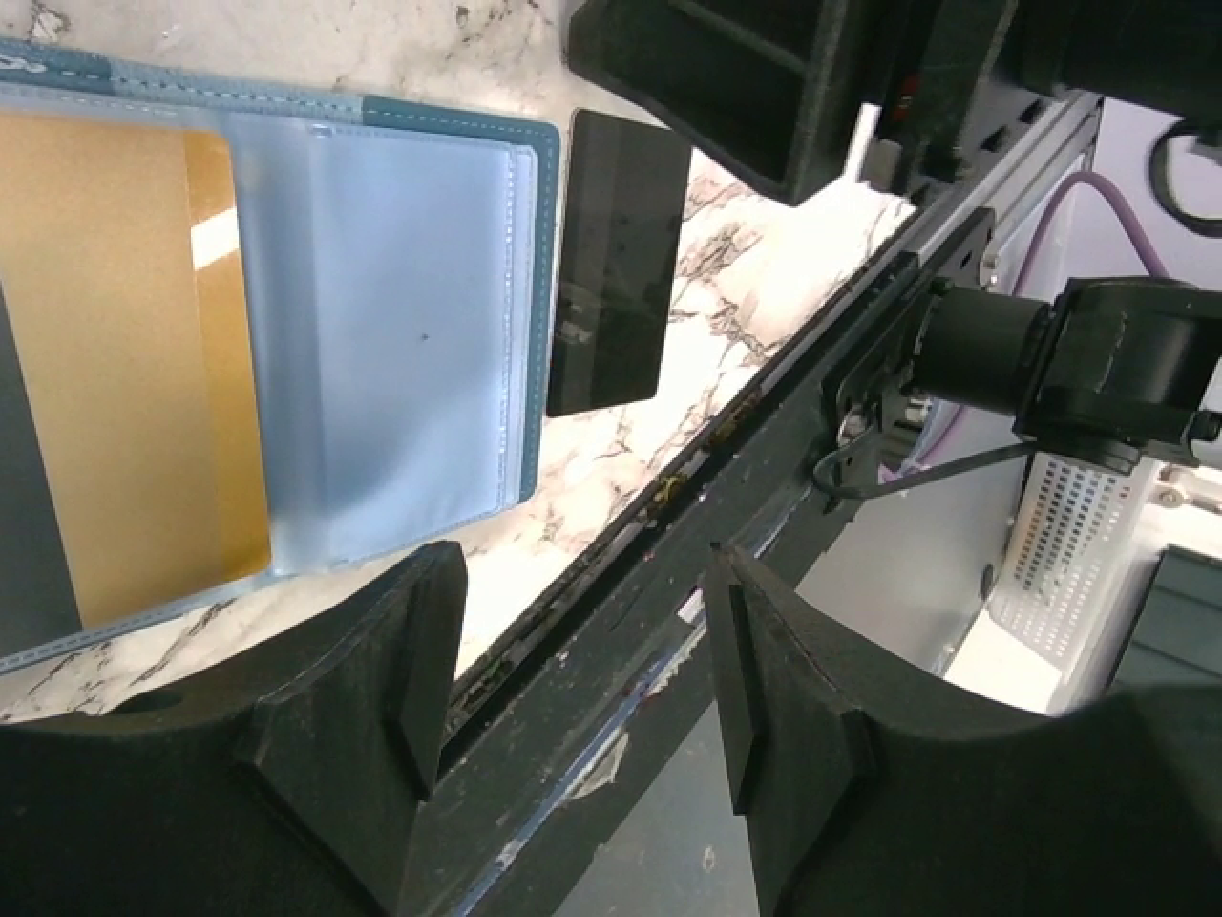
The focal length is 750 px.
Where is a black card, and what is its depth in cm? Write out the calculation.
Position in the image: (625, 163)
Edges: (604, 405), (633, 122)
Span in the image = sqrt((633 - 604)^2 + (405 - 122)^2) = 284 px
Actual span ≈ 8.5 cm
Depth = focal length * actual span / span in the image = 750 * 8.5 / 284 = 22.4 cm
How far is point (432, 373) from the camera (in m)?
0.175
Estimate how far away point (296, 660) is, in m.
0.086
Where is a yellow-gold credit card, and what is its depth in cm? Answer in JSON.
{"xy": [121, 256], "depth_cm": 12.0}
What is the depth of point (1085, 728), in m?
0.037
